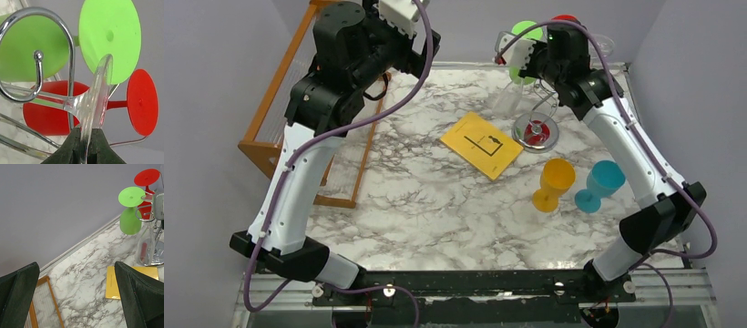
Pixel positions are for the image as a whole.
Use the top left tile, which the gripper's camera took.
depth check: the surface at column 131, row 156 vs the surface at column 99, row 150, which is farther
Reply in plain English.
Answer: That's the surface at column 131, row 156.
Could you estimate how far the surface at column 83, row 63 is from the camera in millimetres? Reply in plain English.
Answer: Close to 585 millimeters.
Which has more distance from the camera: the surface at column 136, row 39 or the surface at column 79, row 36? Reply in plain English.
Answer: The surface at column 136, row 39 is further away.
The surface at column 15, row 146 further away than the surface at column 42, row 38? True or false?
Answer: True
how far between the surface at column 136, row 39 and the surface at column 99, row 150
Give it in millimetres. Reply in plain English.
Answer: Roughly 129 millimeters in a straight line.
What distance separates the surface at column 131, row 156 from the surface at column 79, row 36 in millimetres? Reply in plain English.
Answer: 571 millimeters
Please compute the straight-line distance between the surface at column 42, row 38 and the surface at column 83, row 63. Give it in millimetres. Reply in plain English.
Answer: Roughly 368 millimeters in a straight line.
